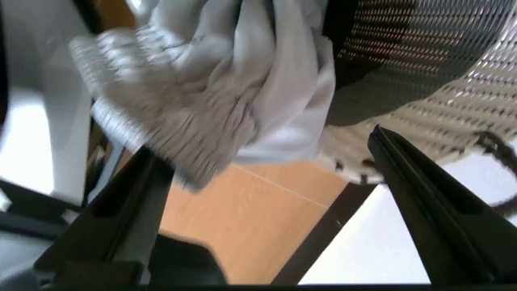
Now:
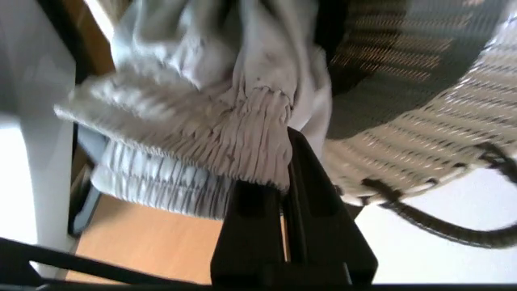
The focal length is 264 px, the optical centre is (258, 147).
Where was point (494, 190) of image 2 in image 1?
[496, 185]
